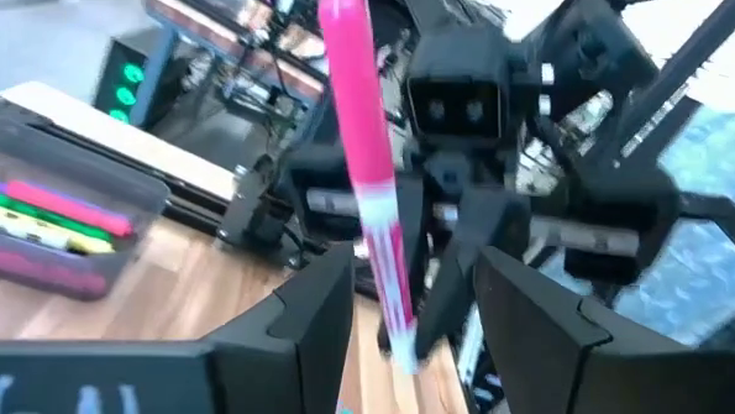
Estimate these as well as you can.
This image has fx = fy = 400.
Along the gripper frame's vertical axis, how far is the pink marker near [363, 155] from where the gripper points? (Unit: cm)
The up/down move of the end effector in its own frame that lines it up with the pink marker near [363, 155] is 2.8cm up.
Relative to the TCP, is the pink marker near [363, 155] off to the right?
No.
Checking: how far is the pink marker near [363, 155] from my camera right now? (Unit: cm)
The pink marker near [363, 155] lies at roughly 11.2cm from the camera.
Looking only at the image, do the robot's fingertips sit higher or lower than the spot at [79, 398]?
In the image, the robot's fingertips appear higher than the spot at [79, 398].
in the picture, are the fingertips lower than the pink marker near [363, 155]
Yes.
